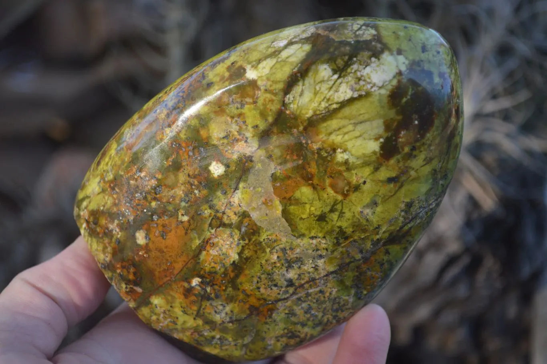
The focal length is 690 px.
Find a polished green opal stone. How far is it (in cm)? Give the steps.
Position in the image: (277, 182)
Opposite edges: (121, 292), (454, 59)
Apparent size = sqrt((454 - 121)^2 + (292 - 59)^2) = 406 px
Physical size ≈ 11.6 cm
Depth = focal length * physical size / apparent size = 690 * 11.6 / 406 = 19.7 cm
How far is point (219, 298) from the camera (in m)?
0.20
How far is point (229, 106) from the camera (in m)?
0.20
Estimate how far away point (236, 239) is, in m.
0.20
